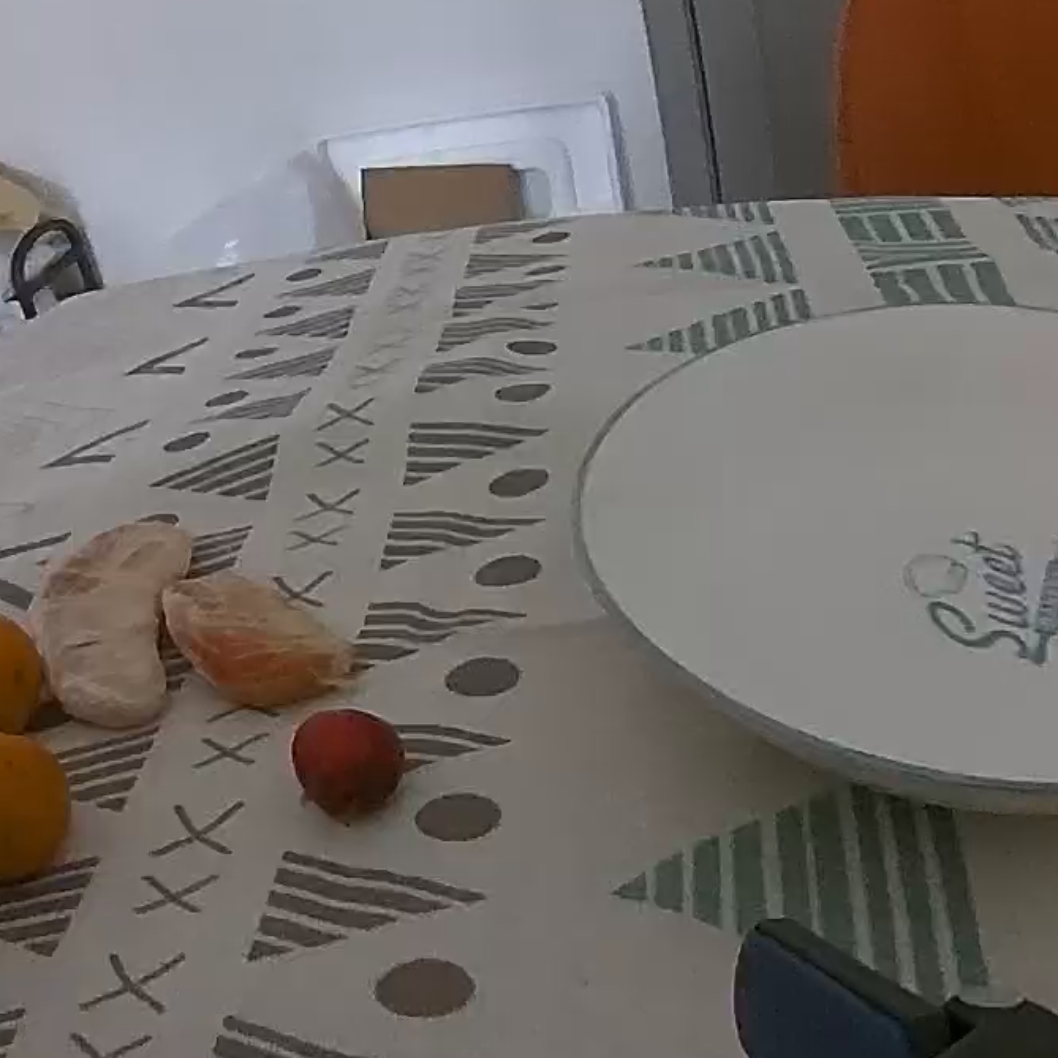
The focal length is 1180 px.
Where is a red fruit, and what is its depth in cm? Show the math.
Position in the image: (347, 759)
Endpoints: (336, 709), (364, 818)
Apparent size = sqrt((364 - 336)^2 + (818 - 709)^2) = 113 px
Real size ≈ 2.5 cm
Depth = focal length * real size / apparent size = 1180 * 2.5 / 113 = 26.1 cm
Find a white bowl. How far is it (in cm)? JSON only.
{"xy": [794, 483], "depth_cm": 30.8}
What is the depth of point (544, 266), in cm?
51.6
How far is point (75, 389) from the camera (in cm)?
53.9
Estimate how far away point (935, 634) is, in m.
0.262
